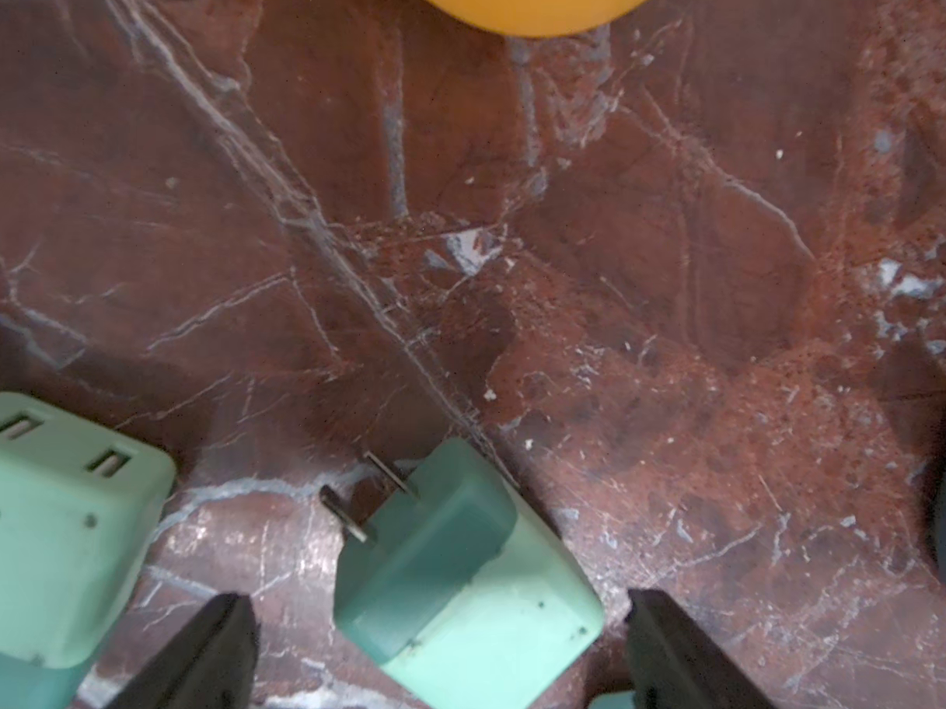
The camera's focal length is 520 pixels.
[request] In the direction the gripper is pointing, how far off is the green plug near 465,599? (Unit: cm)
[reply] 0.7 cm.
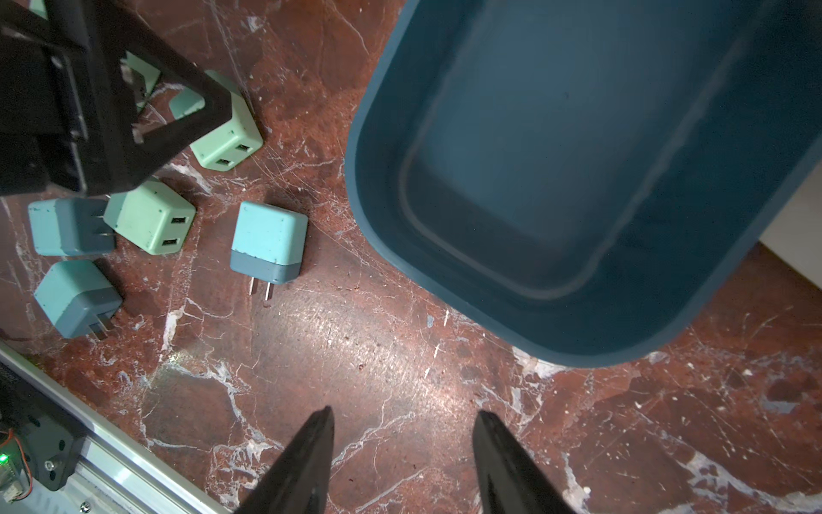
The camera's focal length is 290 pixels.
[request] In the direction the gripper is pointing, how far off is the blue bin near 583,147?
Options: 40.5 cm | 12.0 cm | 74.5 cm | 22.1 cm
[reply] 12.0 cm
